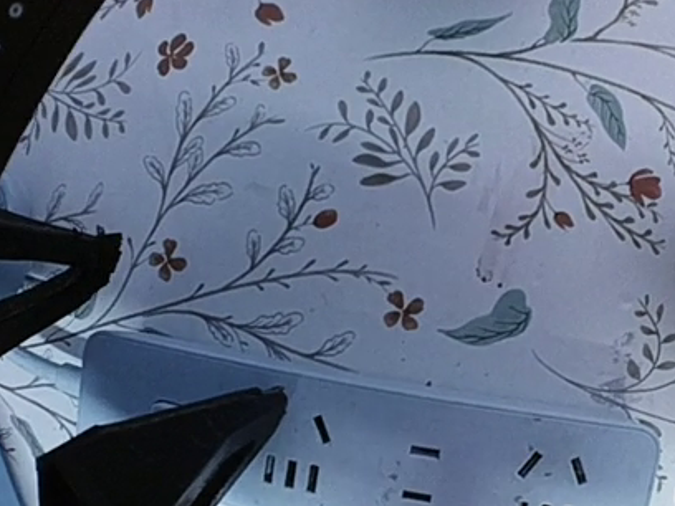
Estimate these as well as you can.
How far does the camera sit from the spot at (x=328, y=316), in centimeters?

Approximately 17.8 centimeters.

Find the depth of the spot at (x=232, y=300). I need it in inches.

Approximately 7.3 inches.

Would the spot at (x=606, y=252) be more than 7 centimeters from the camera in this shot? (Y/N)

Y.

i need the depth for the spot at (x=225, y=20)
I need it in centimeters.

Approximately 20.0 centimeters.

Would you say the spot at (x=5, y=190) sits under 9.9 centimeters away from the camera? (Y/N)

N.

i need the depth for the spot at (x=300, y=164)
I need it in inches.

Approximately 7.3 inches.

